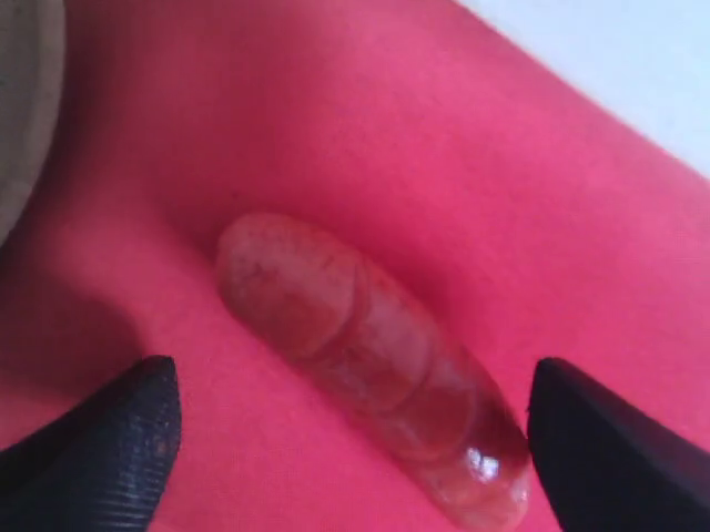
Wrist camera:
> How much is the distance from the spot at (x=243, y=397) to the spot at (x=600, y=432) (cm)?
Around 7.8 centimeters
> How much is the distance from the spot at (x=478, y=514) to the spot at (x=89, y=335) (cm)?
Around 9.4 centimeters
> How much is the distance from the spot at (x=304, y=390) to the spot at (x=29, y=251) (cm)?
Around 6.8 centimeters
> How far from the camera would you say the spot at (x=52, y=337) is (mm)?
Around 123 millimeters
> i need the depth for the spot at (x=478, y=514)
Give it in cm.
Around 11.9 centimeters
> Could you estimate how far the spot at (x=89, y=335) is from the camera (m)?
Around 0.124 meters
